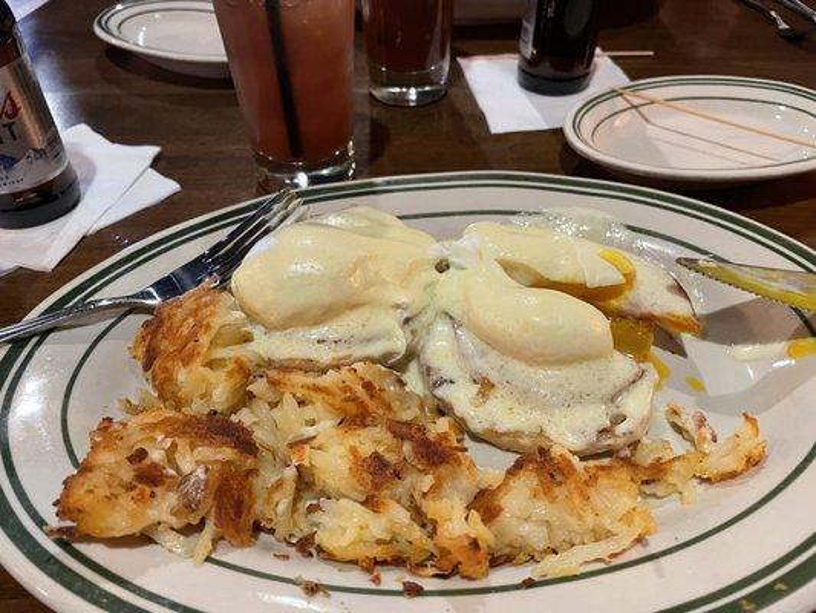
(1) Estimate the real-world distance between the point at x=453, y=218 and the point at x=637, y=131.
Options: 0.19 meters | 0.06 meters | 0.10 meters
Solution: 0.19 meters
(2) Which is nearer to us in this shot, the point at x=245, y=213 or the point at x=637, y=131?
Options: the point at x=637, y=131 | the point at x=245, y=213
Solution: the point at x=245, y=213
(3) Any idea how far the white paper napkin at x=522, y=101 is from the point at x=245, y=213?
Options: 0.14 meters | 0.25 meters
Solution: 0.25 meters
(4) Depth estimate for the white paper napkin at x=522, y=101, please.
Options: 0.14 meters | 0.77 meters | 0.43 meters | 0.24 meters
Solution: 0.77 meters
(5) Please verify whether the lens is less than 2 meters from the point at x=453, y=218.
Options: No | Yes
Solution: Yes
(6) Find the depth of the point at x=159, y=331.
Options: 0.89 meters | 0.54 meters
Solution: 0.54 meters
